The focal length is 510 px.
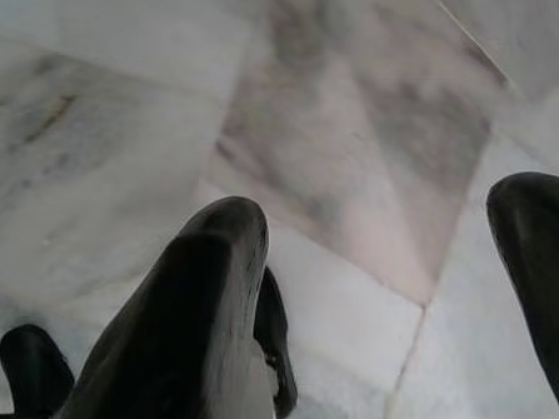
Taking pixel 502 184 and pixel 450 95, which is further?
pixel 450 95

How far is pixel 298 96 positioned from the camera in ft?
2.090

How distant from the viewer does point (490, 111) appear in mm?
621

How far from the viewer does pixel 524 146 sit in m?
0.619

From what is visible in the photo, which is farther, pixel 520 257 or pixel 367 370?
pixel 367 370

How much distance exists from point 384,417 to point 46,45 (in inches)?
25.39

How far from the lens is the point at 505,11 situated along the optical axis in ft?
2.027

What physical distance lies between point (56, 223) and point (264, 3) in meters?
0.390

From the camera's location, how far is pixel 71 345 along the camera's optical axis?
0.661 metres

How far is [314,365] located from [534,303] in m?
0.586

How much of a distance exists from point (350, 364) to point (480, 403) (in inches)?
6.67

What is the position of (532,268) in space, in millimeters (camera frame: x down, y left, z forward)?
(10, -42, 83)

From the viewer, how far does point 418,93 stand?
626 mm

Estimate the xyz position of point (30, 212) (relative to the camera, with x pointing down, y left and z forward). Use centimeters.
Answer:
(0.3, 32.2, 66.5)

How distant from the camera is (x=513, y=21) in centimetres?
61.8

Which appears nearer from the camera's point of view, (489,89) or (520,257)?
(520,257)

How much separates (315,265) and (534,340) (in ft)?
1.821

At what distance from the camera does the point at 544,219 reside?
8.0cm

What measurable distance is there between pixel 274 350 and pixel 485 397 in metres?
0.272

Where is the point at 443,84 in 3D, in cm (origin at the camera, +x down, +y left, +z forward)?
(-15.9, -20.8, 62.4)

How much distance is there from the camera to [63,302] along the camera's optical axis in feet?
2.172
